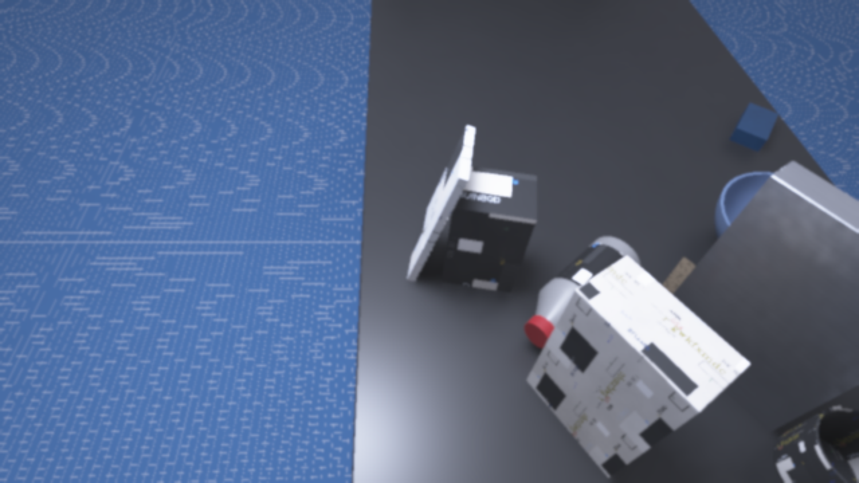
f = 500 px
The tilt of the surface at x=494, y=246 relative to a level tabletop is 90 degrees.
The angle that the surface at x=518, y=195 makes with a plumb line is 90 degrees.
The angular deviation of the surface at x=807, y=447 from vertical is 1 degree.
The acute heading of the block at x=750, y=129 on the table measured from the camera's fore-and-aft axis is 31 degrees.
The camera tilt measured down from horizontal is 51 degrees.
